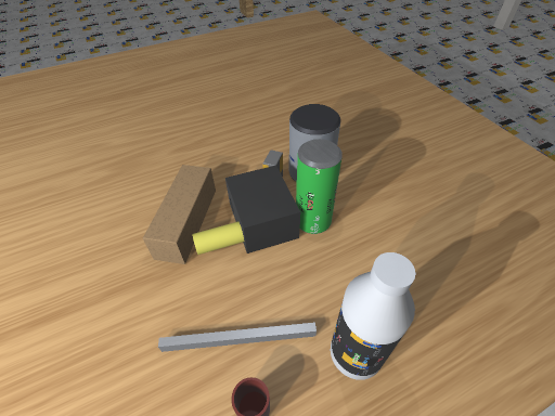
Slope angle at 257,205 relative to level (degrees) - 0 degrees
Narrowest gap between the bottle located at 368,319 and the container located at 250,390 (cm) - 8 centimeters
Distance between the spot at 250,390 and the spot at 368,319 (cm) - 16 centimeters
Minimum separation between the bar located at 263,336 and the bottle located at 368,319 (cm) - 2 centimeters
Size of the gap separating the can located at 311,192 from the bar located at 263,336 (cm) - 13 centimeters
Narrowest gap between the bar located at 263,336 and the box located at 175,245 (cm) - 10 centimeters
